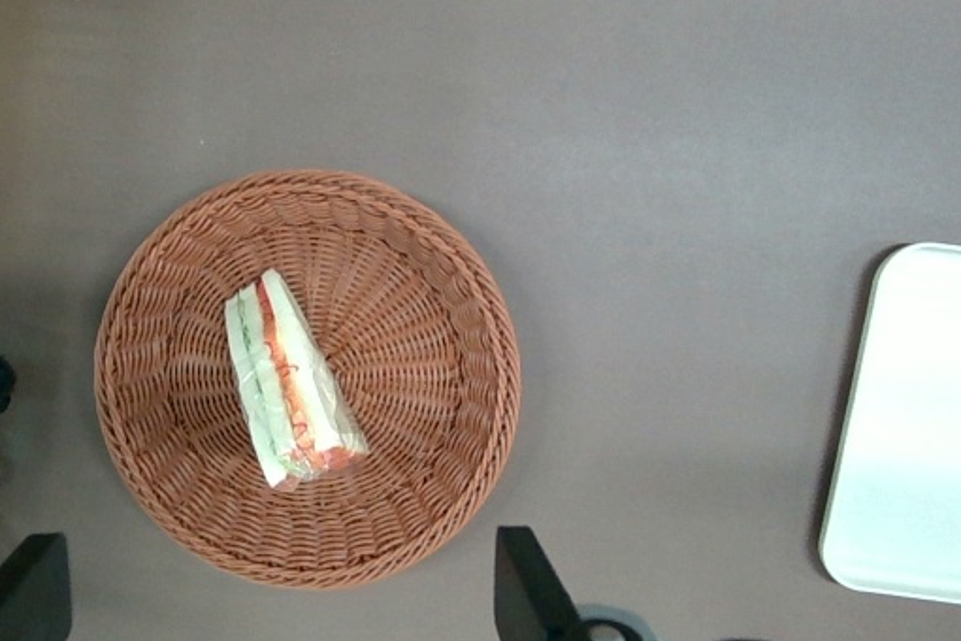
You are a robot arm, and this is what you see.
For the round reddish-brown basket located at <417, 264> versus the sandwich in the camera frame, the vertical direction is up.
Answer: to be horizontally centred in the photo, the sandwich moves right.
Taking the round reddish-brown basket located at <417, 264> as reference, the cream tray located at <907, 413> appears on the right side in the photo.
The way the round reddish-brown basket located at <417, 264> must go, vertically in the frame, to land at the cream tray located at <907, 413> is down.
